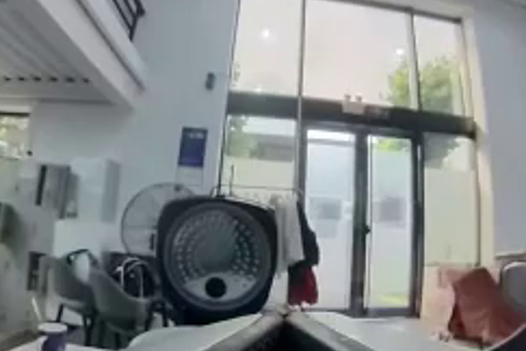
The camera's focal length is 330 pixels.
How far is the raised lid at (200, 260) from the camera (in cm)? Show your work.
True size ≈ 25.8 cm
Edge pixels: (156, 260), (278, 260)
Size in the image = 278 - 156 = 122 px
Distance = focal length × true size / size in the image = 330 × 25.8 / 122 = 69.8 cm
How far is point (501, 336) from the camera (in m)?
2.20
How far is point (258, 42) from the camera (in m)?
4.21
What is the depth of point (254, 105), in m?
4.00
